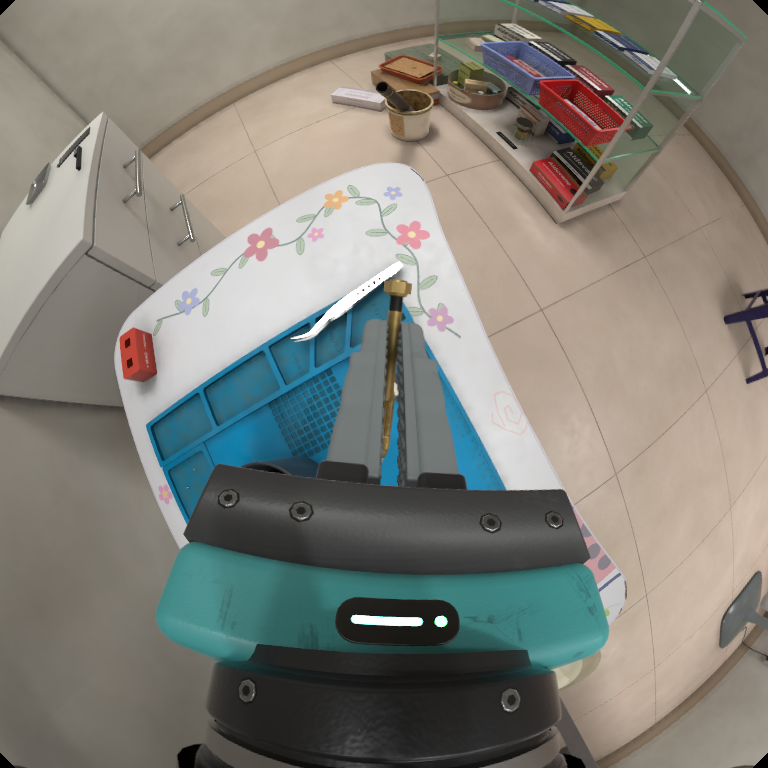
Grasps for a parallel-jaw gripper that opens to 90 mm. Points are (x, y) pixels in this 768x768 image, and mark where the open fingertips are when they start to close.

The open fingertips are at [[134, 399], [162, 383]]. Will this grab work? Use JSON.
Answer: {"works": false, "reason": "misses"}

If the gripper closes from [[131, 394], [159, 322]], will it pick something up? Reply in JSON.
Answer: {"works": true}

